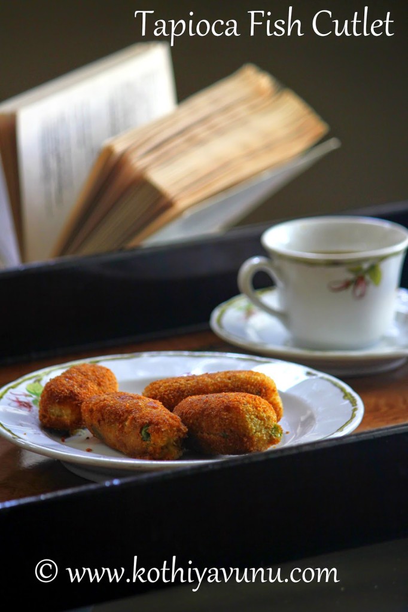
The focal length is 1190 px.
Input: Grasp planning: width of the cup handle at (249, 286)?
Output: 2.4cm
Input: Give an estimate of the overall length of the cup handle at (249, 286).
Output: 4.4cm
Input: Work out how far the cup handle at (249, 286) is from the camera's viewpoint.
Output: 69.9cm
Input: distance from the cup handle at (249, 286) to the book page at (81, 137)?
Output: 17.0cm
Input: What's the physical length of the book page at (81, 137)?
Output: 16.6cm
